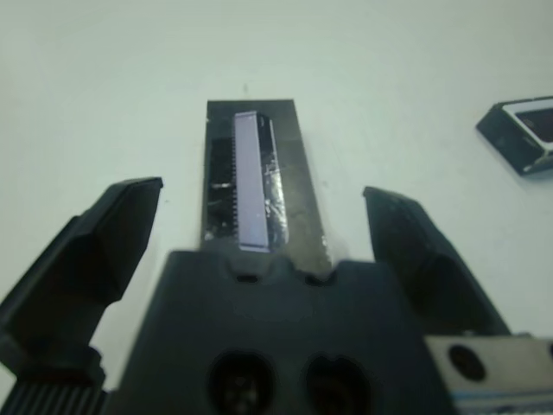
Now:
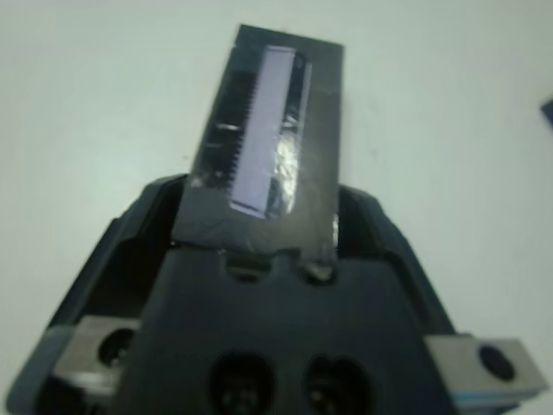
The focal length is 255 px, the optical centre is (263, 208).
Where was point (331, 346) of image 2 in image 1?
on the gripper
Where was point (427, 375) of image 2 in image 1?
on the gripper
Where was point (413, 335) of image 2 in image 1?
on the gripper
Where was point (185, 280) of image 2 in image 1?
on the gripper
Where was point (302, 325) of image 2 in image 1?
on the gripper
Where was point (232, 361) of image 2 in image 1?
on the gripper
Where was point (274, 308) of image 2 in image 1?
on the gripper
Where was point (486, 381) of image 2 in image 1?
on the gripper
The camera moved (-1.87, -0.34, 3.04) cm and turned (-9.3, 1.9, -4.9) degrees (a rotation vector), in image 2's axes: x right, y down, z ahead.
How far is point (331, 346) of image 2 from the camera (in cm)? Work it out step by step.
In image 1: it moves with the camera, so can't triangulate
Estimated depth: about 4.3 cm
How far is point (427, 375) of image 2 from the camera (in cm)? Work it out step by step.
In image 1: it moves with the camera, so can't triangulate
Estimated depth: about 4.1 cm
